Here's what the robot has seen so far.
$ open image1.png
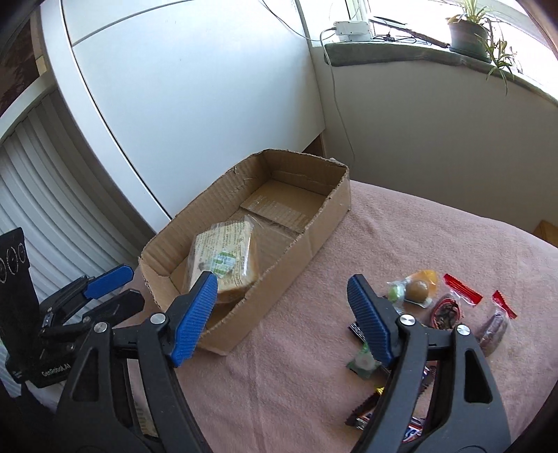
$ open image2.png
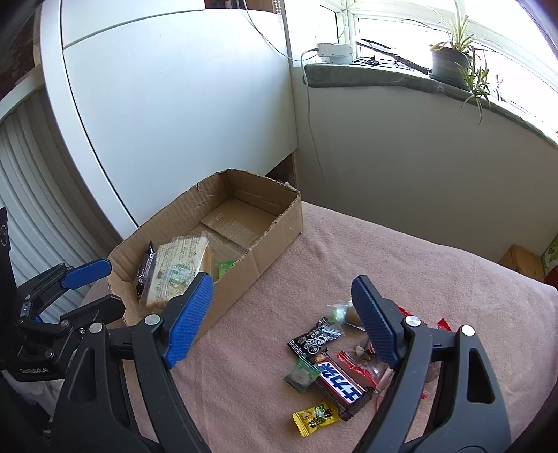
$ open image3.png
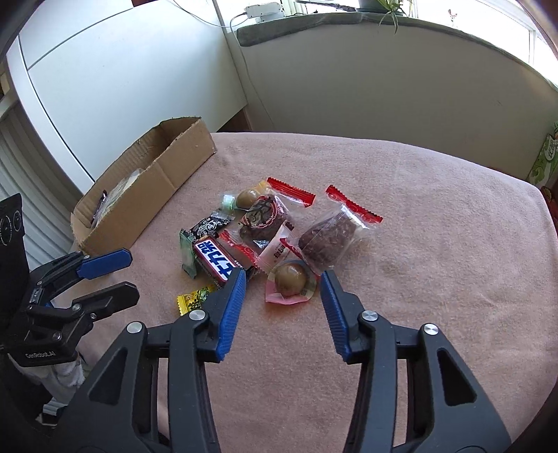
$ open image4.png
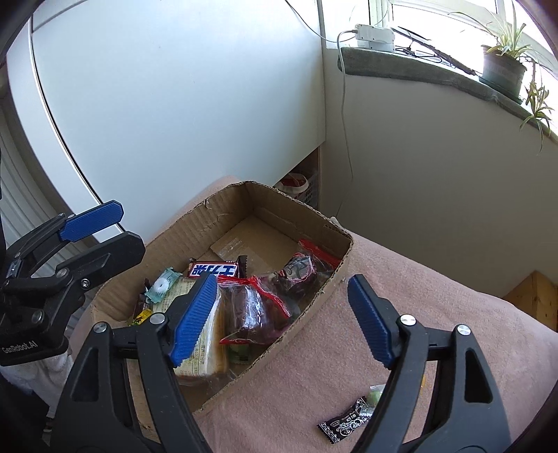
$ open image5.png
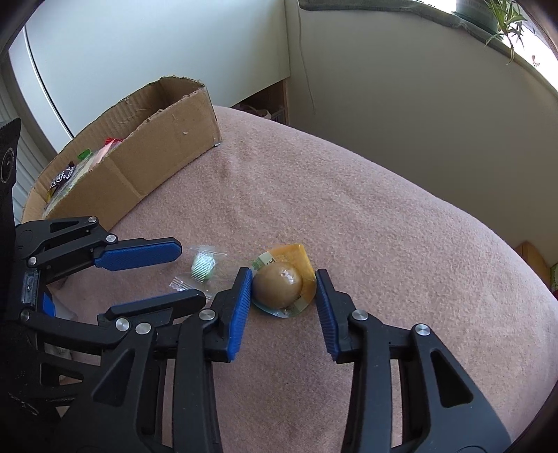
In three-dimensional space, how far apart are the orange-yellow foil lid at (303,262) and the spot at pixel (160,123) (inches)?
6 inches
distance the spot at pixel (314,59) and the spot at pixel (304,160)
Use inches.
20 inches
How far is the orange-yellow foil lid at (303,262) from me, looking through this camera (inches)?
5 inches
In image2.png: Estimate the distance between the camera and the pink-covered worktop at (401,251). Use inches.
10 inches
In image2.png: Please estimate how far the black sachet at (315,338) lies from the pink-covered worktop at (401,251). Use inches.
7 inches
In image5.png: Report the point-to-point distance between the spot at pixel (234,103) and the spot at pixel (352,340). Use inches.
23 inches
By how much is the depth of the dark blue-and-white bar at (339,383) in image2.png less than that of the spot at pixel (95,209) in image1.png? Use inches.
7 inches
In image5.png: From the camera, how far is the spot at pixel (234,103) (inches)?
20 inches
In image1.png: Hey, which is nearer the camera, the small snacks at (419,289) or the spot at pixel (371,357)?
the spot at pixel (371,357)
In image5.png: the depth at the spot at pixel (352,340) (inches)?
3 inches
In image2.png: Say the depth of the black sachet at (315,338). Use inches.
8 inches
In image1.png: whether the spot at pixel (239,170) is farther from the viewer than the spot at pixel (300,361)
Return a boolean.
true
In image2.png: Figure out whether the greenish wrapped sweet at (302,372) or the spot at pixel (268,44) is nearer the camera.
the greenish wrapped sweet at (302,372)
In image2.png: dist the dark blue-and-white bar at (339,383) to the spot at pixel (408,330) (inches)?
5 inches
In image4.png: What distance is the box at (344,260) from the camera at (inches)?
7 inches
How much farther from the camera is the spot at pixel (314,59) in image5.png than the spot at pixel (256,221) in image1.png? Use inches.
7 inches
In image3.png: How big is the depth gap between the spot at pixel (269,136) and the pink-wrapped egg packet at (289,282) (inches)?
6 inches
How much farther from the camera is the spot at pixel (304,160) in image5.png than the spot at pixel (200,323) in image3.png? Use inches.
4 inches
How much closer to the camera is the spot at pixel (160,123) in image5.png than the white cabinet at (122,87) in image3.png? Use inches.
8 inches
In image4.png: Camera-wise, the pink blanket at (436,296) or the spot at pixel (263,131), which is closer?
the pink blanket at (436,296)
